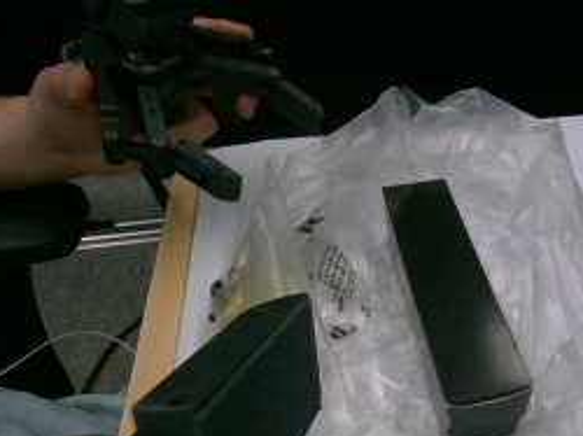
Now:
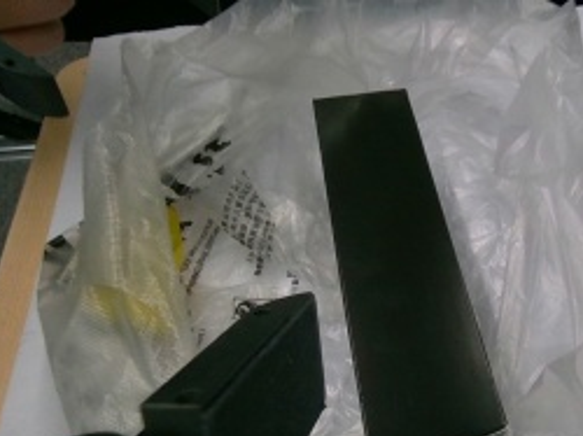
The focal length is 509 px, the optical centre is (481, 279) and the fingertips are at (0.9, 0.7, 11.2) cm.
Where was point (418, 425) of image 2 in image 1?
[477, 385]
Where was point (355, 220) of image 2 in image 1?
[420, 263]
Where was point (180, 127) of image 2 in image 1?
[294, 207]
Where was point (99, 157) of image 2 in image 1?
[261, 222]
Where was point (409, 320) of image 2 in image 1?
[464, 324]
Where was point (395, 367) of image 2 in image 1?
[458, 352]
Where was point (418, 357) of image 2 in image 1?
[473, 346]
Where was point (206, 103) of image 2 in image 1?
[310, 192]
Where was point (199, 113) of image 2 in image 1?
[306, 198]
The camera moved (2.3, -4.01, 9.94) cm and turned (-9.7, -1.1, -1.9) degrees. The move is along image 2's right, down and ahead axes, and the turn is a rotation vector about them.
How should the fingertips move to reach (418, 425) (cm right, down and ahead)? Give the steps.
In image 1: (477, 385)
Lens distortion: small
Corrected for the turn = (477, 385) rotated by (9.7, 1.1, 1.9) degrees = (485, 297)
Parallax in y = 297 - 425 = -128 px
Pixels from centre = 297 - 279 = 18 px
Depth = (focal length · move down - pixels from centre · move ahead) / parallax = (509 · (-4.01) - 18 · 9.94) / (-128) = (-2041.09 - 178.92) / (-128) = -2220.01 / (-128) = 17.3 cm
Right of the camera = (x - centre x) · depth / focal length = (418 - 481) · 17.3 / 509 = -2.1 cm
Down from the camera = (y - centre y) · depth / focal length = (425 - 279) · 17.3 / 509 = 5.0 cm
From the fingertips = (right, down, depth) - fingertips = (-2.1, 5.0, 17.3) - (0.9, 0.7, 11.2) = (-3.0, 4.3, 6.1) cm
Between the fingers? no
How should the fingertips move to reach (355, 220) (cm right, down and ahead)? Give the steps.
In image 1: (420, 263)
Lens distortion: small
Corrected for the turn = (420, 263) rotated by (9.7, 1.1, 1.9) degrees = (431, 174)
Parallax in x = 431 - 355 = 76 px
Pixels from centre = 431 - 481 = -50 px
Depth = (focal length · move right - pixels from centre · move ahead) / parallax = (509 · 2.3 - (-50) · 9.94) / 76 = (1170.7 - (-497)) / 76 = 1667.7 / 76 = 21.9 cm
Right of the camera = (x - centre x) · depth / focal length = (355 - 481) · 21.9 / 509 = -5.4 cm
Down from the camera = (y - centre y) · depth / focal length = (220 - 279) · 21.9 / 509 = -2.5 cm
From the fingertips = (right, down, depth) - fingertips = (-5.4, -2.5, 21.9) - (0.9, 0.7, 11.2) = (-6.3, -3.2, 10.7) cm
Between the fingers? no
